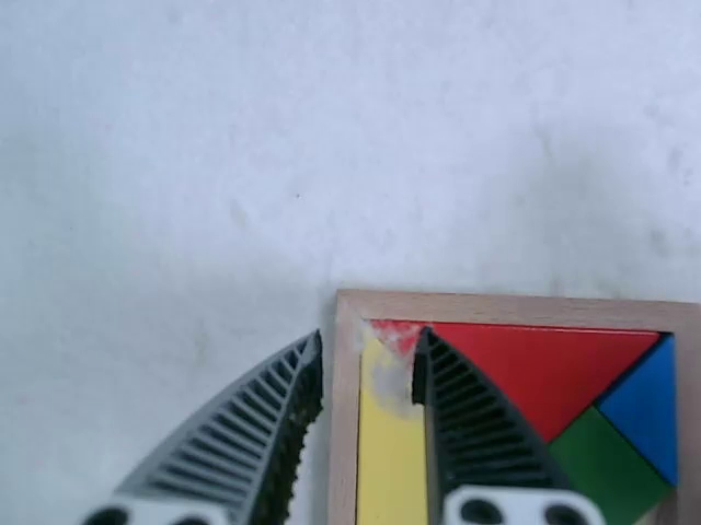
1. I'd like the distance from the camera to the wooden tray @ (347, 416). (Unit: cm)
About 16.1 cm
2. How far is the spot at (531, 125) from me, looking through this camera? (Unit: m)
About 0.176 m
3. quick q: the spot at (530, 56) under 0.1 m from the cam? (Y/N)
N
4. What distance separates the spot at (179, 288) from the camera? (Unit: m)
About 0.175 m
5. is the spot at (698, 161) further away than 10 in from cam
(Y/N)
N
